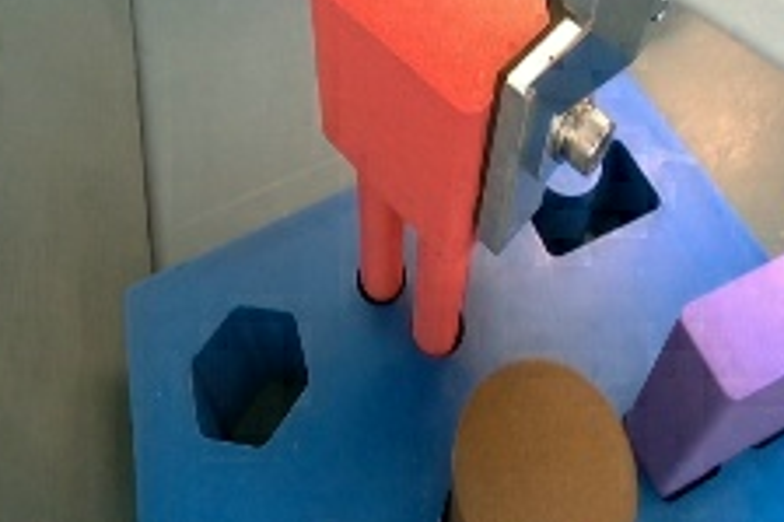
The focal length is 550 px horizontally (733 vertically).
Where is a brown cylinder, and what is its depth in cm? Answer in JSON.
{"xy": [544, 506], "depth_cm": 11.9}
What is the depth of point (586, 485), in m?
0.120
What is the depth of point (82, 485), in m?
0.198
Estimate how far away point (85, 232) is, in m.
0.255
